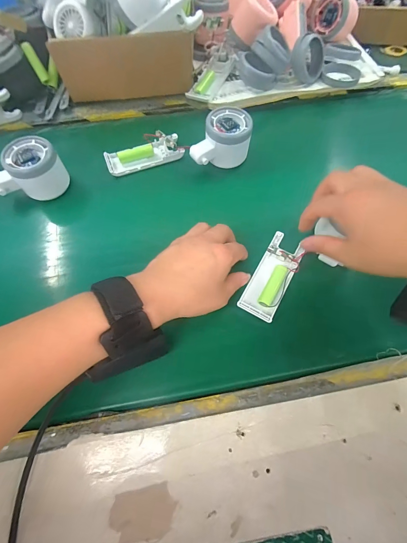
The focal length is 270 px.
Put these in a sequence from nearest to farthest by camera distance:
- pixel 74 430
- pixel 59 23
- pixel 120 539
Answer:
1. pixel 120 539
2. pixel 74 430
3. pixel 59 23

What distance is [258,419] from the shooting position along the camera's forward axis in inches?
9.25

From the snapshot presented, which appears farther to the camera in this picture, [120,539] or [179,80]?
[179,80]

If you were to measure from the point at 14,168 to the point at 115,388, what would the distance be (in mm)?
270

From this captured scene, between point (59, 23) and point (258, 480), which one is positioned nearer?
point (258, 480)

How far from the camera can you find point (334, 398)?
24.1 centimetres

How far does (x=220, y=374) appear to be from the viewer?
0.272 metres

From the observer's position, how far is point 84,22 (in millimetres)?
356

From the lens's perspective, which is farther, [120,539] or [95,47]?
[95,47]

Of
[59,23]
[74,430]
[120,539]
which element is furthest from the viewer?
[59,23]

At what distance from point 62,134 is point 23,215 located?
0.437ft

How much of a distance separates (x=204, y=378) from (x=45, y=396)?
14.1cm

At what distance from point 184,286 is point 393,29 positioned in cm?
65.3

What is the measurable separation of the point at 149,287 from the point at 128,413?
125mm

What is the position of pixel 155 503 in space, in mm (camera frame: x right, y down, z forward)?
(-37, 179, 210)

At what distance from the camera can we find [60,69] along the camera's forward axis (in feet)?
1.256

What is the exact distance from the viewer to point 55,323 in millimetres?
179

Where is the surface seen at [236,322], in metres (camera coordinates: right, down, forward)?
(0.034, 0.054, 0.286)

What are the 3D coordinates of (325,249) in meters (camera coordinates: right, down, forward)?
(0.109, -0.019, 0.242)

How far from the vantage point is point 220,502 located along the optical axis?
21.0 centimetres

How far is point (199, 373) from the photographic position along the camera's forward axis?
271 millimetres

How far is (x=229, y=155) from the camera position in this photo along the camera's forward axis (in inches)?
14.16

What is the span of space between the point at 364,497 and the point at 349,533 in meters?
0.028
